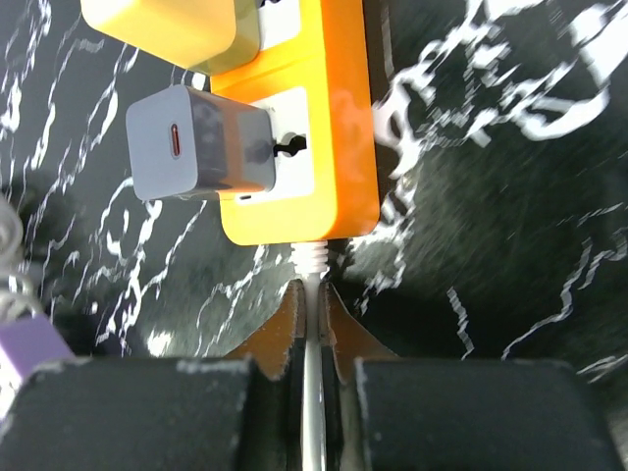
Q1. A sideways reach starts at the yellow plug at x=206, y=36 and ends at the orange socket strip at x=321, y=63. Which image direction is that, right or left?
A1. right

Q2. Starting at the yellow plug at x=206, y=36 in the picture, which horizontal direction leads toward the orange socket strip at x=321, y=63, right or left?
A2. right

